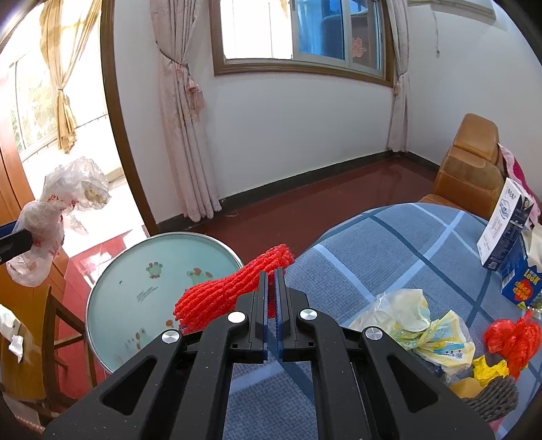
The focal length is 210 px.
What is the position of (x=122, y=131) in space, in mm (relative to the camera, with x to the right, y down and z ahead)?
(-723, -433, 779)

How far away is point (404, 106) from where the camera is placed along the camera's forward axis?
1693mm

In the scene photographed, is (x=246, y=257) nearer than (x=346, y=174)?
Yes

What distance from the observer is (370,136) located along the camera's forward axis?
1.82 meters

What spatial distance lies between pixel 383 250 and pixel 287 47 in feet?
4.67

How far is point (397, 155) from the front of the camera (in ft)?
7.04

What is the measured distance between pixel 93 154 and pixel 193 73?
216.2cm

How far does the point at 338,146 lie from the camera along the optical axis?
65.42 inches

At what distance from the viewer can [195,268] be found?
0.32m

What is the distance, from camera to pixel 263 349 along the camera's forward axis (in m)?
0.06

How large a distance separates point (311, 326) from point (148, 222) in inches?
49.70

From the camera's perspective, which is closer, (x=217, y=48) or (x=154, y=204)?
(x=217, y=48)

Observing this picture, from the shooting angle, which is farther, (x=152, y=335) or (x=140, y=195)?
(x=140, y=195)

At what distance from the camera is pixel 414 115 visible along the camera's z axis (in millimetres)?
1729

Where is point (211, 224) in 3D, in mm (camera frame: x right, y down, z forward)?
(-378, 28, 1308)

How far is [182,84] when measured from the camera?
0.74 metres

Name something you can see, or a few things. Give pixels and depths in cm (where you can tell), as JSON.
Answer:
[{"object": "wooden chair", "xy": [40, 326]}, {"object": "red foam net sleeve", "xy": [222, 292]}, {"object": "blue checked cloth", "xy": [390, 258], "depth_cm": 22.5}, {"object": "red net bag", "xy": [514, 340]}]

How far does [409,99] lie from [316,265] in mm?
2454
